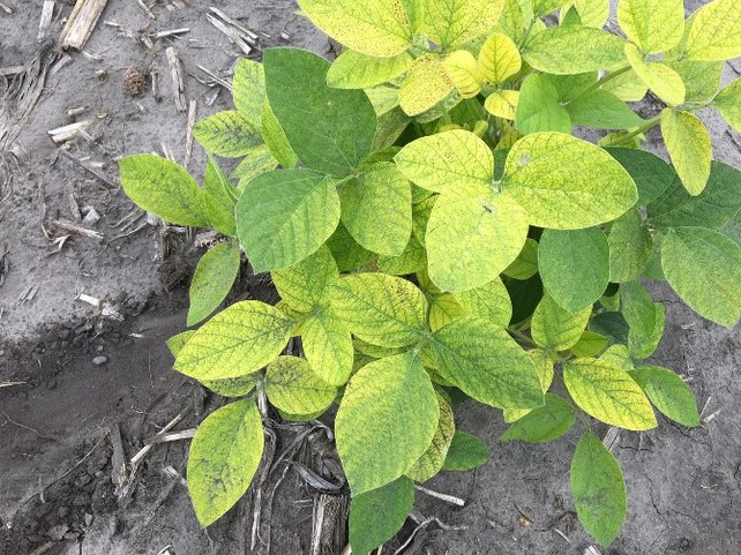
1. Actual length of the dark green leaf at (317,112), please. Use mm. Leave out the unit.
86
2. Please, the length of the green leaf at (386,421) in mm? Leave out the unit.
88
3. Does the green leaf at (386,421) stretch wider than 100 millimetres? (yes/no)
No
